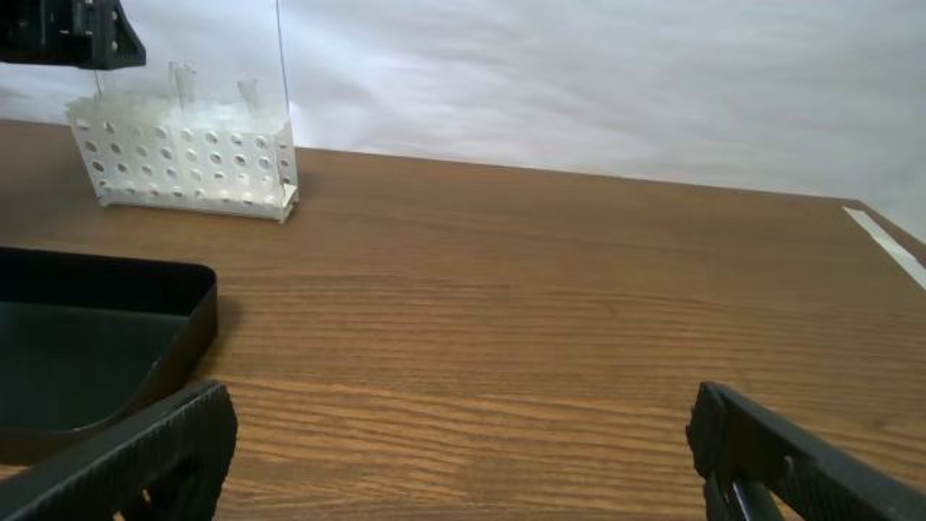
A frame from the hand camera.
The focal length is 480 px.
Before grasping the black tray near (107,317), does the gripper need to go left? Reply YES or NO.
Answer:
YES
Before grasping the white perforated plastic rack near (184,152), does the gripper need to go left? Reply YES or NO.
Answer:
YES
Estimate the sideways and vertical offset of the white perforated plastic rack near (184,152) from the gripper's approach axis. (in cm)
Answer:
left: 25.5 centimetres; down: 3.8 centimetres
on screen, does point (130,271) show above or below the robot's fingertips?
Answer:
above
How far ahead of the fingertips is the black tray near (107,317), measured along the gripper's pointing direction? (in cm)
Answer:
about 19.7 centimetres
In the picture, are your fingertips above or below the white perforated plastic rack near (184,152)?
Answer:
below
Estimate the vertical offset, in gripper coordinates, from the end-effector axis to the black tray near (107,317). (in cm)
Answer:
down: 11.7 centimetres
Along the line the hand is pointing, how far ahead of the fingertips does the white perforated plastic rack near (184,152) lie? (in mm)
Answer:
about 342 millimetres
